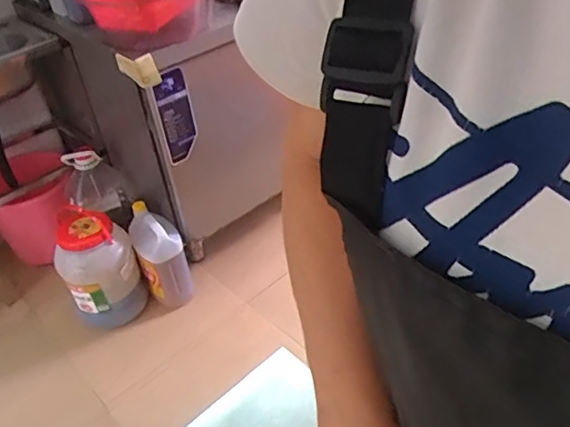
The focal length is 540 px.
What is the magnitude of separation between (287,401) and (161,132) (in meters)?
1.01

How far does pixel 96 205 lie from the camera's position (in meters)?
1.70

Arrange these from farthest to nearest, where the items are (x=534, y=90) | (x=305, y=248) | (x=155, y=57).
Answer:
(x=155, y=57) > (x=305, y=248) > (x=534, y=90)

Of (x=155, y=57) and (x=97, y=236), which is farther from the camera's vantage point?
(x=97, y=236)

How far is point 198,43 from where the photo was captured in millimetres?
1364

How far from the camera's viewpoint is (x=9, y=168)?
1758mm

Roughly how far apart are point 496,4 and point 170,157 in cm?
134.7

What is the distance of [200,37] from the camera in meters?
1.36

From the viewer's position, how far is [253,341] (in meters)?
1.55

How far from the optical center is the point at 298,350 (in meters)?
1.47

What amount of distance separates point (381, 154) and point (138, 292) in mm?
1555

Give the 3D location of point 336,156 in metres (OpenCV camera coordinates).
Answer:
(0.019, -0.021, 0.199)

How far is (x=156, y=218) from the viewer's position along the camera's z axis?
63.24 inches

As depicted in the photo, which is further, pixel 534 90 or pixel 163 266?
pixel 163 266

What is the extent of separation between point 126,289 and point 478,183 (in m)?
1.54

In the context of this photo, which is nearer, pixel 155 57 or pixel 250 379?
pixel 250 379

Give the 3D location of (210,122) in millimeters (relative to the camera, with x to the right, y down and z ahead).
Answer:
(-209, -254, 1509)

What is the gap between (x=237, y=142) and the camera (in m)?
1.63

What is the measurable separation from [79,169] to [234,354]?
718 millimetres

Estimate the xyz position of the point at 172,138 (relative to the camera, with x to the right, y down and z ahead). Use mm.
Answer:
(-297, -200, 1426)

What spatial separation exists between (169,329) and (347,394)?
139.1 centimetres

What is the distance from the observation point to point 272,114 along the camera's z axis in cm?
171.8

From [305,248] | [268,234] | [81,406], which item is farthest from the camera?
[268,234]
